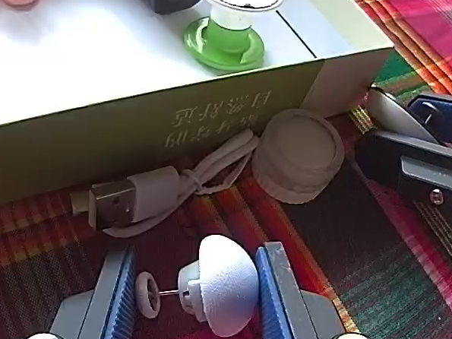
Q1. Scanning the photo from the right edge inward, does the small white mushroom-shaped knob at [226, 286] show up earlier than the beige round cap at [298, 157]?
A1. no

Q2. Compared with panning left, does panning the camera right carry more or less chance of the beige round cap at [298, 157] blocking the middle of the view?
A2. more

